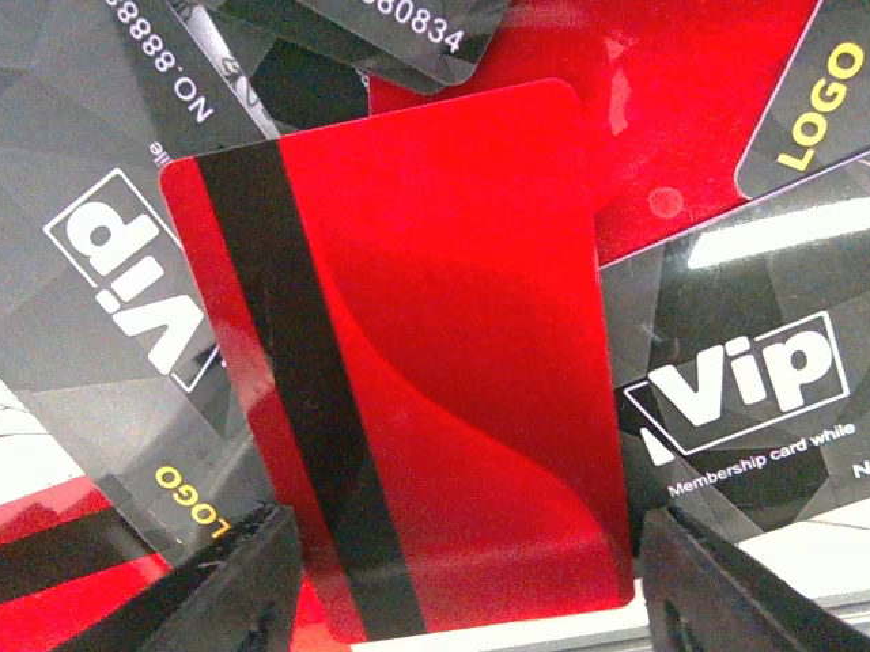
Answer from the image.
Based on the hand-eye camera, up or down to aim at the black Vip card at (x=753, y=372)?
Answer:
up
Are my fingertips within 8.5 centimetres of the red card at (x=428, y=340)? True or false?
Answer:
true
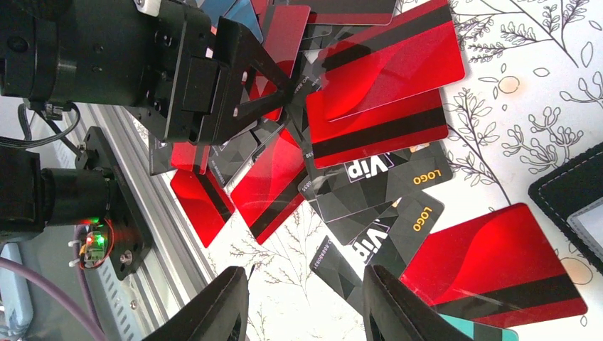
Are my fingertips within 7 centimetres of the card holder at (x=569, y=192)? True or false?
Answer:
false
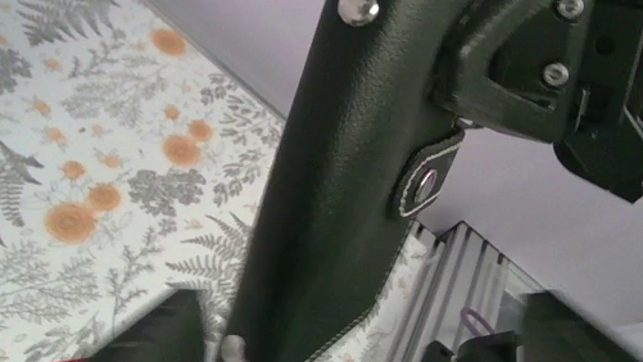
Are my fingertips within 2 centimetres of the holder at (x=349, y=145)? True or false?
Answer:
false
